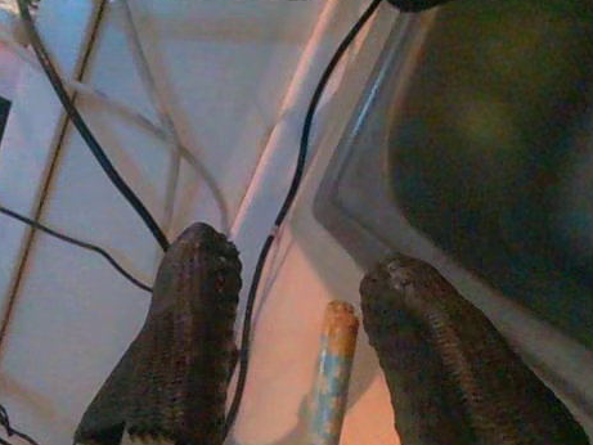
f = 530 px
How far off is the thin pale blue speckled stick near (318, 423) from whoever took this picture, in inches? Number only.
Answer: 4.2
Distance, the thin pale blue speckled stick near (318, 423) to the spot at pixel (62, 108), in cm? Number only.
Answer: 35.7
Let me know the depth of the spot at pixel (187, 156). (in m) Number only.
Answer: 0.427
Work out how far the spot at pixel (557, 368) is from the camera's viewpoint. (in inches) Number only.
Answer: 7.0
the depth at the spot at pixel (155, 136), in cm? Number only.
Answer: 41.1
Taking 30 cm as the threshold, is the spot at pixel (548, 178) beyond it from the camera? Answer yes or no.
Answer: yes
